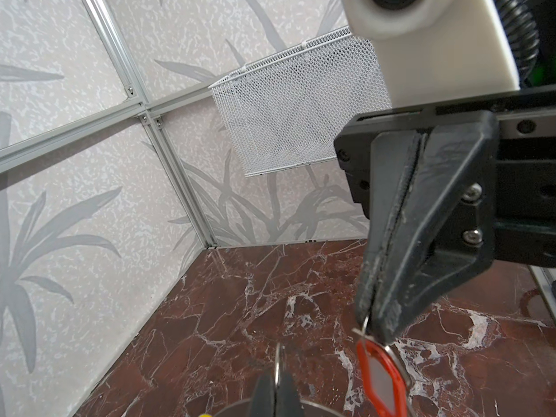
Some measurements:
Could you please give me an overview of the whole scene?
A dark robotic gripper holds a small item with a red-orange rim above a reddish-brown, marble-patterned surface. Pale walls with grey leaf designs stand behind it, joined by metal framing. A white mesh panel is in front of the back wall.
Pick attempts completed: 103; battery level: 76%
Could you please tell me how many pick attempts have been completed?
103 pick attempts.
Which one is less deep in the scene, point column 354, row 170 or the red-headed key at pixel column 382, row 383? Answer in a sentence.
The nearer one is the red-headed key at pixel column 382, row 383.
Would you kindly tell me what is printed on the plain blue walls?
The walls are whitish, with grey leaf shapes.
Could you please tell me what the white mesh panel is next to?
The patterned wall behind it.
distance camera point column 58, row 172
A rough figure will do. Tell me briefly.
57 centimeters, roughly.
